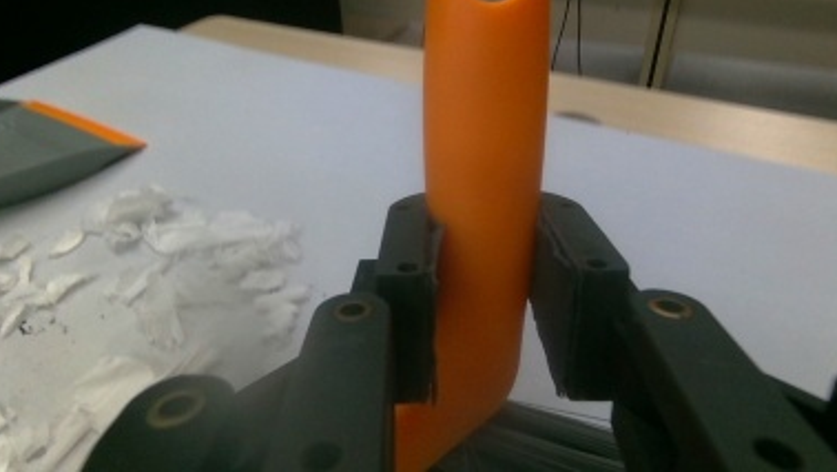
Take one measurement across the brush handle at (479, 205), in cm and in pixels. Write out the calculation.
Actual size ≈ 2.0 cm
Edge pixels: (428, 202), (536, 210)
Apparent size = √((536 - 428)² + (210 - 202)²) = 108 px
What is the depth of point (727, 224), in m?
0.263
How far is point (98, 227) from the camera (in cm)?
30.6
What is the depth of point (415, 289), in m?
0.071
